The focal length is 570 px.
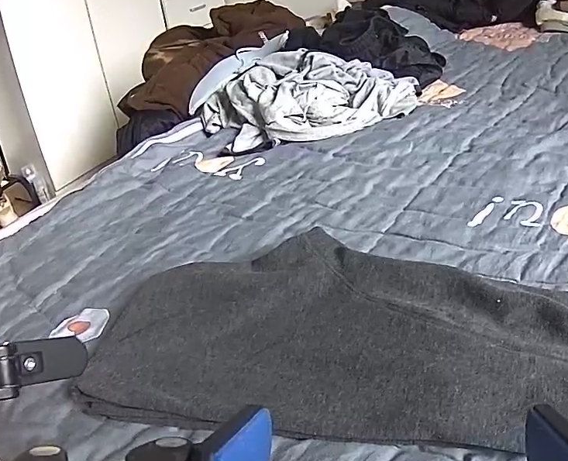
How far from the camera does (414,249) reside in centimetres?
58.7

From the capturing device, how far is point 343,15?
4.157 ft

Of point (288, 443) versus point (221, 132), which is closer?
point (288, 443)

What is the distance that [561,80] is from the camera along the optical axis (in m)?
0.988

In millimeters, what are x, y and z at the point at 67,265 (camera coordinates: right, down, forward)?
(-291, 41, 732)

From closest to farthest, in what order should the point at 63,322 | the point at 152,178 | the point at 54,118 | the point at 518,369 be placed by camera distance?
the point at 518,369 < the point at 63,322 < the point at 152,178 < the point at 54,118

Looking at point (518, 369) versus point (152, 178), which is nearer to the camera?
point (518, 369)

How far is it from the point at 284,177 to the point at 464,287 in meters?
0.397

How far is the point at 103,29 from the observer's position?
2227 millimetres

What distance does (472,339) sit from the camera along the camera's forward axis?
0.411 metres

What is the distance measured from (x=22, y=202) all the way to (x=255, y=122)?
167.2 centimetres

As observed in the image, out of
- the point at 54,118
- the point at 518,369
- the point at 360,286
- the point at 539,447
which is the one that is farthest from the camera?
the point at 54,118

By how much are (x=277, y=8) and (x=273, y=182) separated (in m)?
0.962

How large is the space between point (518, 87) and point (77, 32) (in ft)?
5.885

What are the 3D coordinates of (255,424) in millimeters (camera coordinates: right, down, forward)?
(-7, 41, 119)

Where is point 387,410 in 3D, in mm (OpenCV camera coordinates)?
(70, 125, 385)

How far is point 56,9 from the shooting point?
2.035 m

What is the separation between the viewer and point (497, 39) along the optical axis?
1.333 meters

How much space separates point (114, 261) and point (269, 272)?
25.6 cm

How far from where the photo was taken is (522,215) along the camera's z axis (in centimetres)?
60.1

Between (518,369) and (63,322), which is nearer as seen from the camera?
(518,369)

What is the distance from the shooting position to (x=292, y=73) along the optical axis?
105.0cm

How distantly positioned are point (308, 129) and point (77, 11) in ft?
5.452
